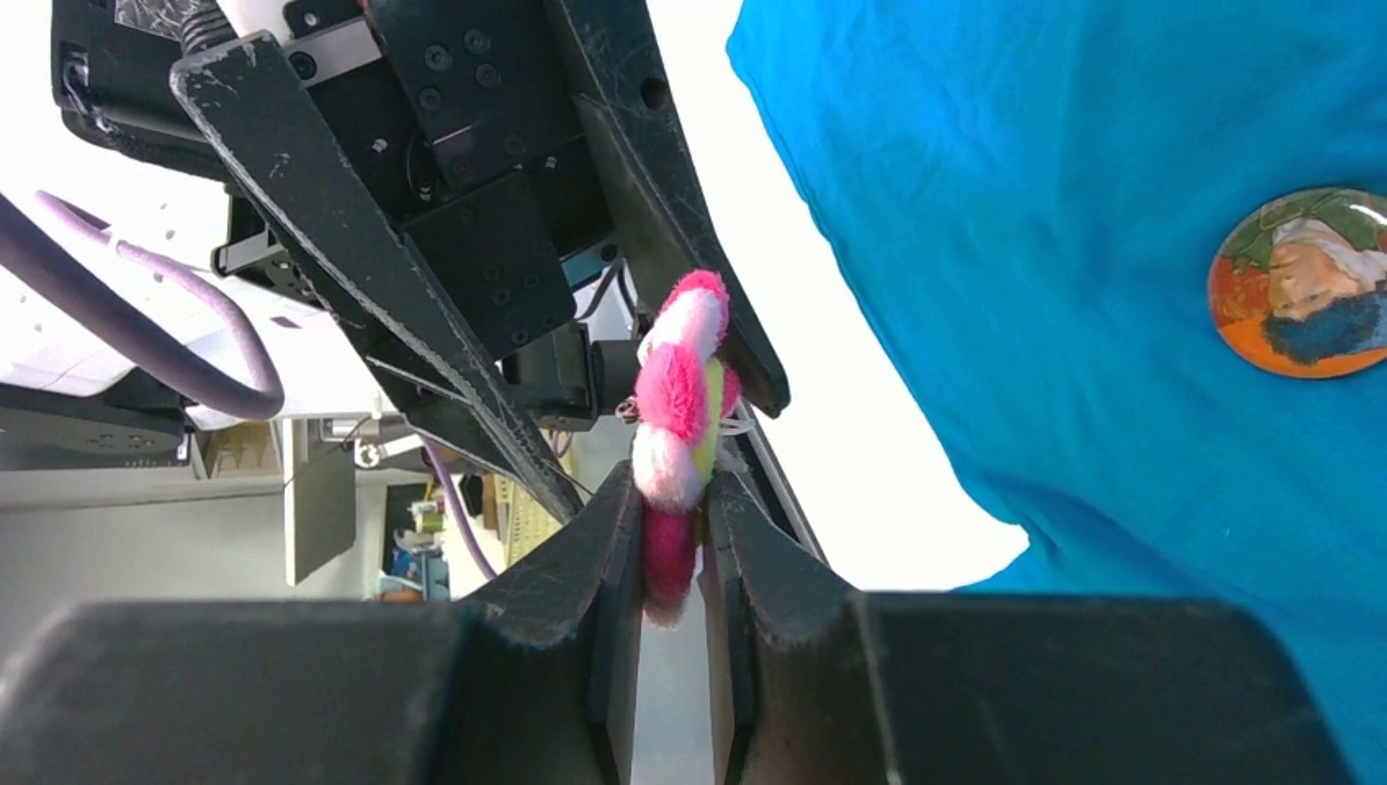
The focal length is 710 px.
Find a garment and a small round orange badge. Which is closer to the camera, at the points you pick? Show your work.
Garment: at (1032, 148), depth ≈ 24.0 cm
Small round orange badge: at (1297, 277), depth ≈ 16.4 cm
Comparison: 16.4 < 24.0
Answer: small round orange badge
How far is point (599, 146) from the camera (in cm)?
17.6
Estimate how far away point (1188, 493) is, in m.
0.194
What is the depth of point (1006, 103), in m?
0.250
